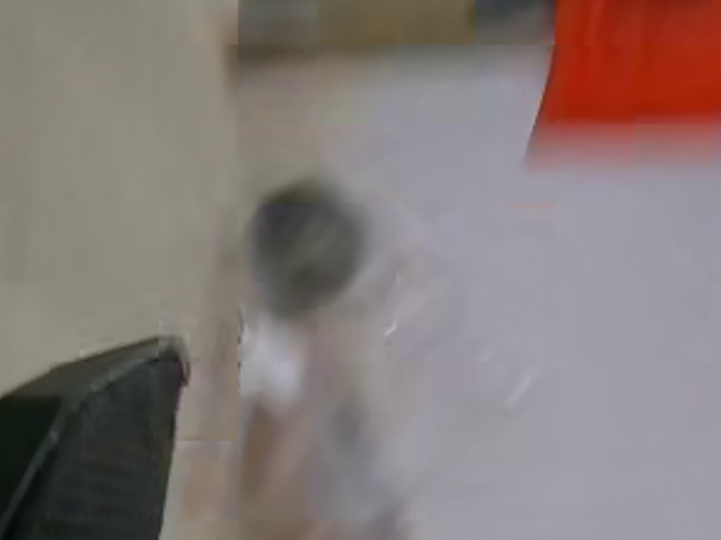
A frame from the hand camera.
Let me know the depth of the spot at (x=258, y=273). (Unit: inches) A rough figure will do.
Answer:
around 17 inches
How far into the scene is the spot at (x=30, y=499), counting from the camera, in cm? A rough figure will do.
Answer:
around 7 centimetres
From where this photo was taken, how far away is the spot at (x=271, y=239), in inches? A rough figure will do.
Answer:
around 18 inches
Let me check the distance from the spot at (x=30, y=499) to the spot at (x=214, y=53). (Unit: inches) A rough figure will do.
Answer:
around 19 inches
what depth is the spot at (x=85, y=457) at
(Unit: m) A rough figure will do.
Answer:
around 0.08 metres
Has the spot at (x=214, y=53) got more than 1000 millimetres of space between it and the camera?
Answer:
no
